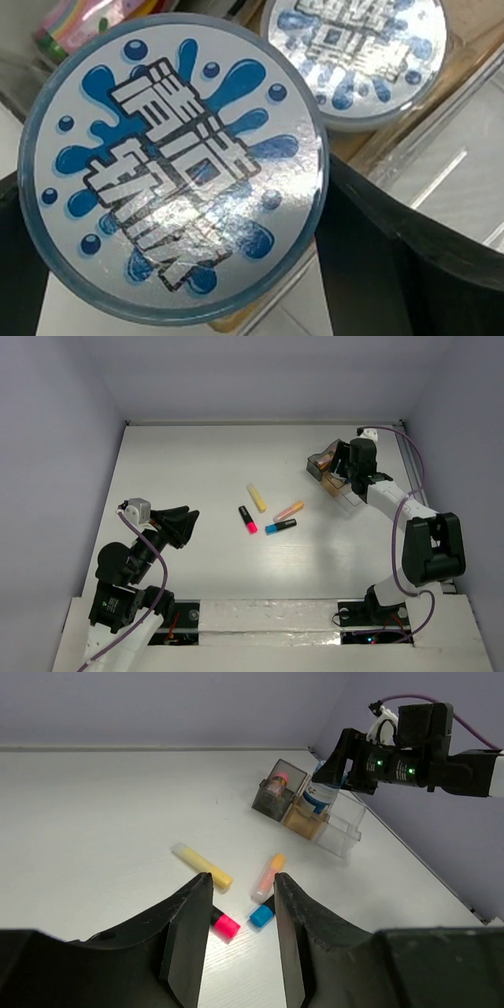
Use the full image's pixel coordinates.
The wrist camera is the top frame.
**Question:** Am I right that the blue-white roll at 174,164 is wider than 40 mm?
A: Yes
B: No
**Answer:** A: Yes

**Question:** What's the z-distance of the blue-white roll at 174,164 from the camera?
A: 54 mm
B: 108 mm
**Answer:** B: 108 mm

